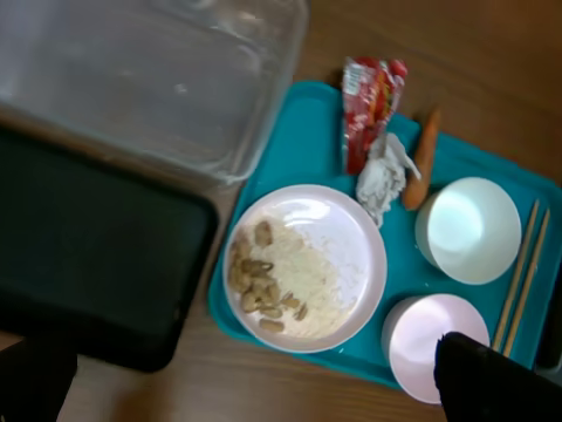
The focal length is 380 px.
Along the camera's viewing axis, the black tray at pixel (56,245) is 38.6 cm out.
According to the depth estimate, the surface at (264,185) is 43.6 cm from the camera.
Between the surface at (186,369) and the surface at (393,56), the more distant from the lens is the surface at (393,56).
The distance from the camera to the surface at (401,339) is 45.3 cm.
